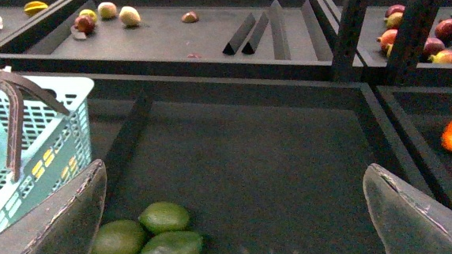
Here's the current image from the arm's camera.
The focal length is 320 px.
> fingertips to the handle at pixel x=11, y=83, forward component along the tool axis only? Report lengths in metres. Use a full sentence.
The forward offset of the handle at pixel x=11, y=83 from the gripper's fingertips along the tool axis is 0.275 m.
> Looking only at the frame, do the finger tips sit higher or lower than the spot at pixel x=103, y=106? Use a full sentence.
In the frame, the finger tips appear lower than the spot at pixel x=103, y=106.
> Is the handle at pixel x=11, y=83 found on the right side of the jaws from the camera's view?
No
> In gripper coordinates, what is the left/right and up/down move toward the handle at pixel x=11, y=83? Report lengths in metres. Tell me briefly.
Go 0.256 m to the left and 0.106 m down.
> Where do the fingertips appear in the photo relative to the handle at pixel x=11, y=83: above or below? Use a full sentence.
The fingertips appear below the handle at pixel x=11, y=83 in the photo.
